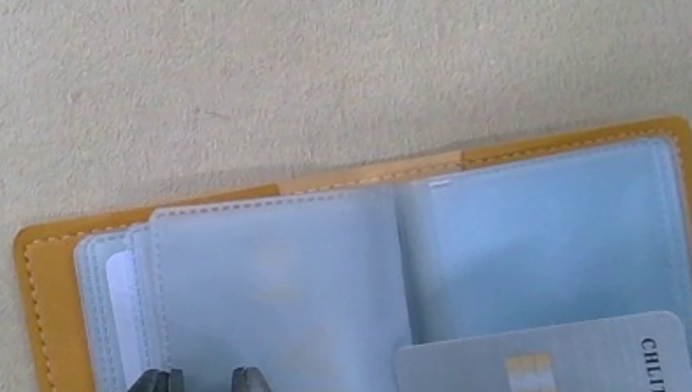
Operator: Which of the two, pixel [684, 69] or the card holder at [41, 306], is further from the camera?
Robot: pixel [684, 69]
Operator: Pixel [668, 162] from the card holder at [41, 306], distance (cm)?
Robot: 14.0 cm
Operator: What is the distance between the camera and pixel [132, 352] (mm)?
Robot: 148 mm
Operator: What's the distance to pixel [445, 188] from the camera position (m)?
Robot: 0.168 m
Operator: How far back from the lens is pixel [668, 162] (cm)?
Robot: 17.8 cm
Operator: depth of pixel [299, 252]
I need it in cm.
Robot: 15.5 cm
